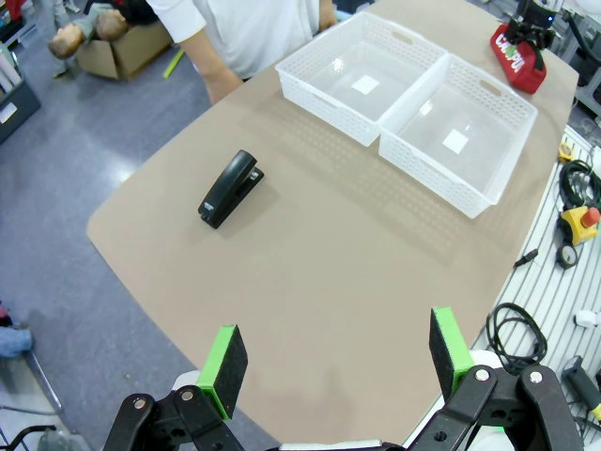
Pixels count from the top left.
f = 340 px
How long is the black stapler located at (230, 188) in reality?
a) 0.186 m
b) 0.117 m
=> b)
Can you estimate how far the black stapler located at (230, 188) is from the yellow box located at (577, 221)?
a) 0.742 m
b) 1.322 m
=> a)
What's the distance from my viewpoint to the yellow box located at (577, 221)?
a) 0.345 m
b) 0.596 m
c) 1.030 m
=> b)
